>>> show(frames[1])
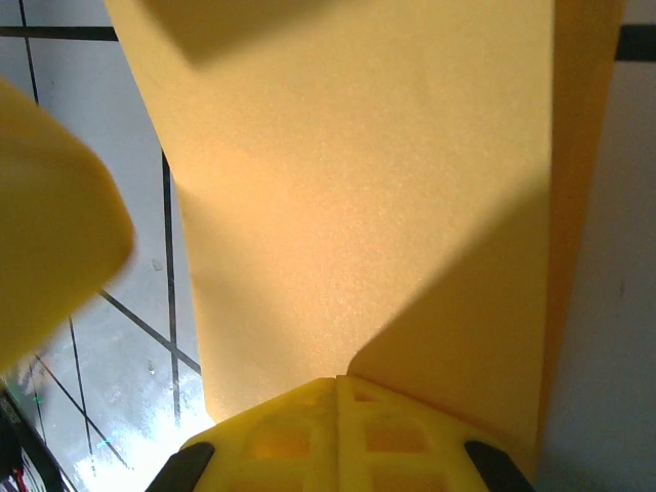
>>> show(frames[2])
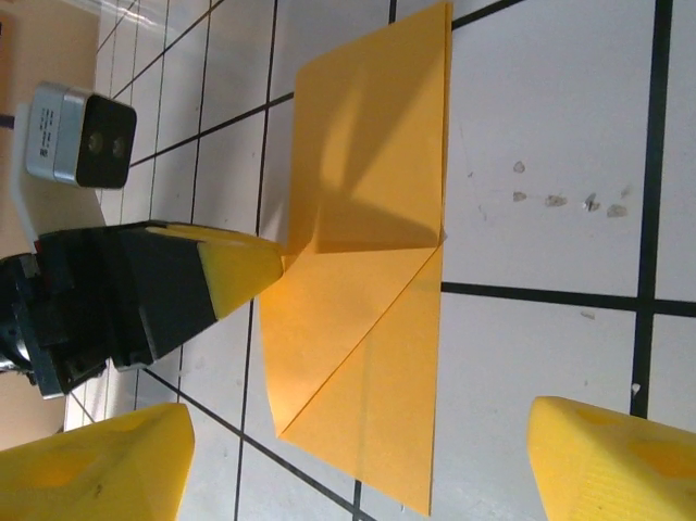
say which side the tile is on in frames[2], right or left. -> Right
